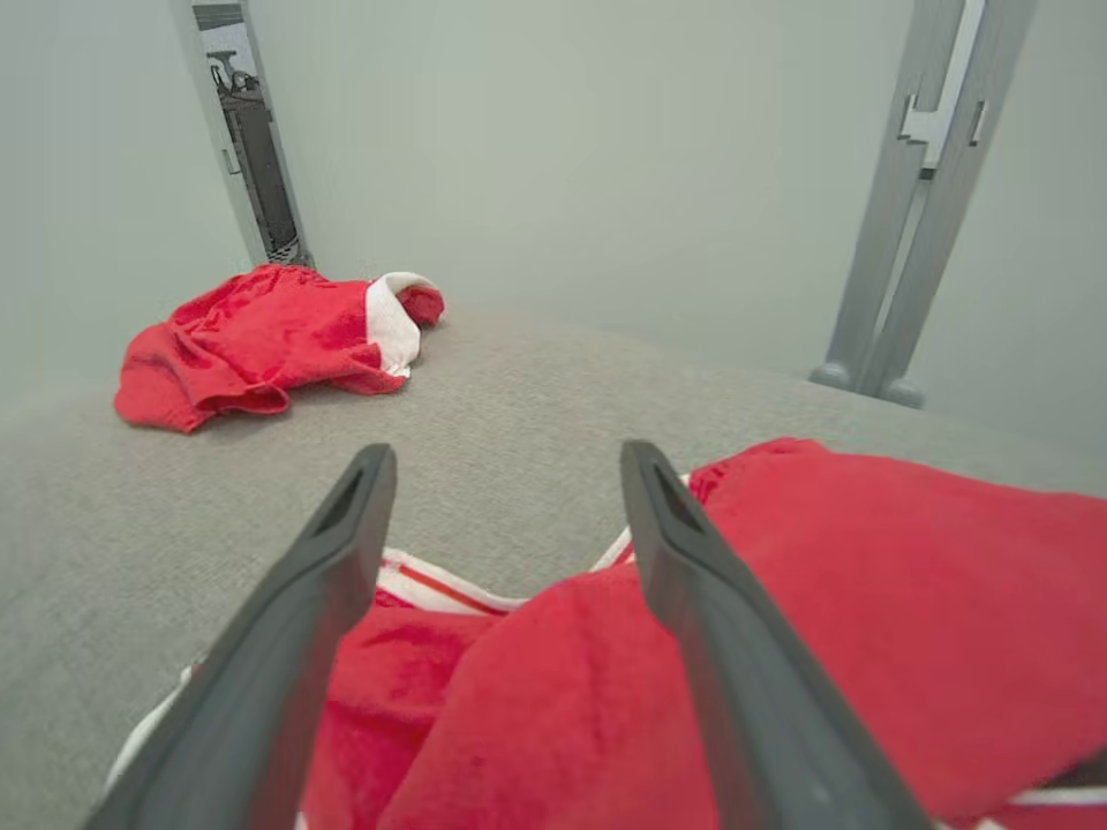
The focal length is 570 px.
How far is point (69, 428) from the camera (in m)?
0.398
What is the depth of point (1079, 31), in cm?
39.0
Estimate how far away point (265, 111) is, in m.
1.038
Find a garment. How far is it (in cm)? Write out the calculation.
Location: (288, 330)
Edges: (121, 369), (443, 305)
Apparent size = sqrt((443 - 121)^2 + (369 - 305)^2) = 328 px
Physical size ≈ 23.9 cm
Depth = focal length * physical size / apparent size = 570 * 23.9 / 328 = 41.5 cm
